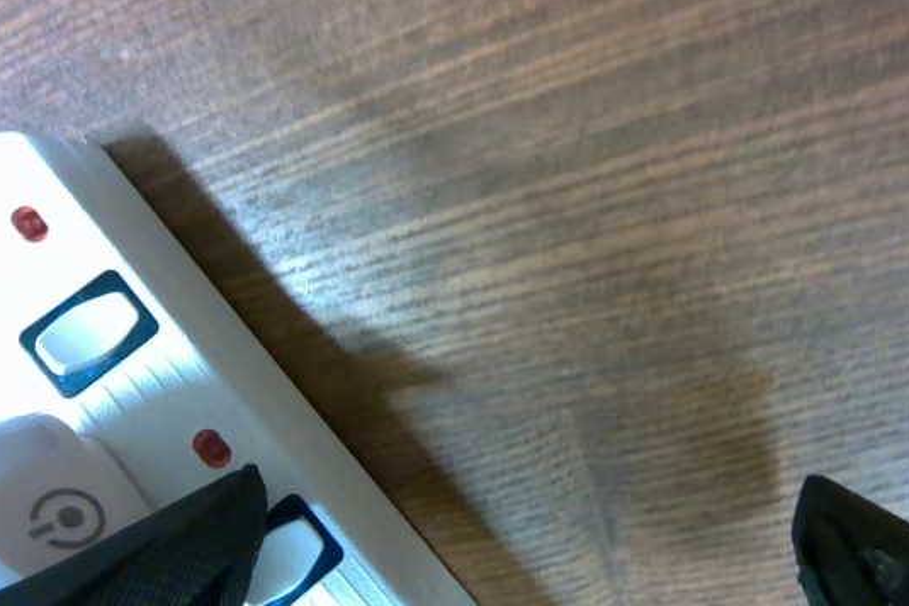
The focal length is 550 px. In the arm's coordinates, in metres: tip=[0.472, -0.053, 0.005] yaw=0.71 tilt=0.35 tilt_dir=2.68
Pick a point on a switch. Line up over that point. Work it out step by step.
Switch: pixel (80, 340)
Where the gripper would land: (541, 461)
Gap right in the picture ≈ -0.086 m
Gap up in the picture ≈ 0.026 m
Picture right, in the arm's axes = (cos(yaw), sin(yaw)) = (cos(0.71), sin(0.71)) = (0.758, 0.652)
Picture up, in the arm's axes = (-sin(yaw), cos(yaw)) = (-0.652, 0.758)
Move = gap right * picture right + gap up * picture up = -0.086 * (0.758, 0.652) + 0.026 * (-0.652, 0.758) = (-0.082, -0.036) m
Goal = tip + move = (0.472, -0.053) + (-0.082, -0.036) = (0.390, -0.089) m
Length of the move = sqrt((-0.082)^2 + (-0.036)^2) = 0.090 m
Lined up to begin with (within 0.02 m)? 0.090 >= 0.02, so no
